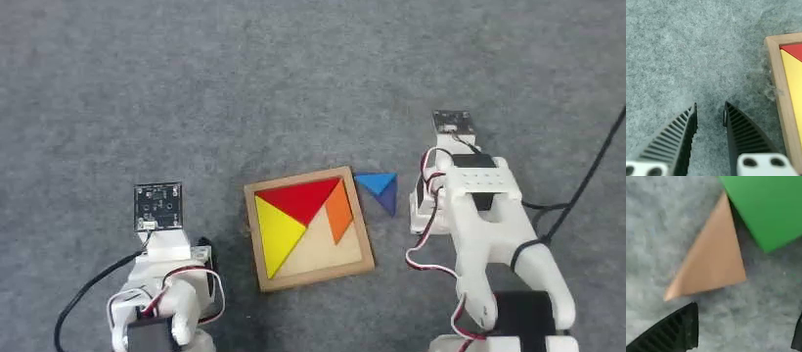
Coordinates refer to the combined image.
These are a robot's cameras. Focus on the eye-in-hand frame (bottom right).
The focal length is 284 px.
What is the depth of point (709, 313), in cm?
12.7
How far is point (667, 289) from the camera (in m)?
0.123
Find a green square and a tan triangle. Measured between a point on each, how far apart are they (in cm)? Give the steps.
Green square: pixel (787, 180), depth ≈ 9.7 cm
Tan triangle: pixel (708, 260), depth ≈ 11.1 cm
Difference across the image ≈ 3.8 cm
Depth difference = 11.1 - 9.7 = 1.4 cm
Total distance = √(difference across the image² + depth difference²) = √(3.8² + 1.4²) = 4.0 cm
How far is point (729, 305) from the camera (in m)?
0.125
